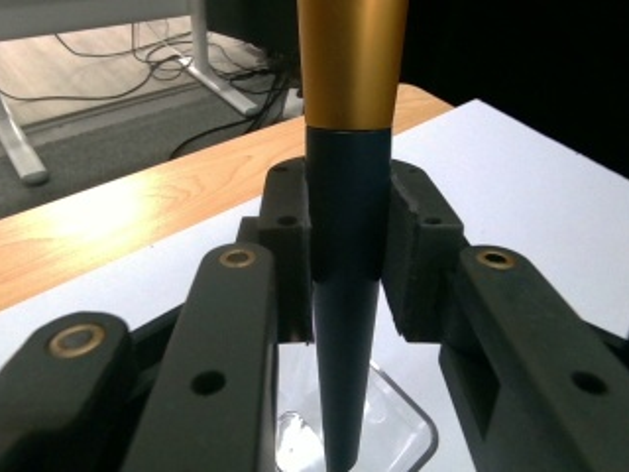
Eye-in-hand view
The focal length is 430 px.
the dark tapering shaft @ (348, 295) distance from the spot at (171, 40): 8ft
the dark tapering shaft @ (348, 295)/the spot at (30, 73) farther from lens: the spot at (30, 73)
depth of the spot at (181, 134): 5ft
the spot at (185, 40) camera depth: 7ft
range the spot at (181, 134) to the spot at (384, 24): 5ft
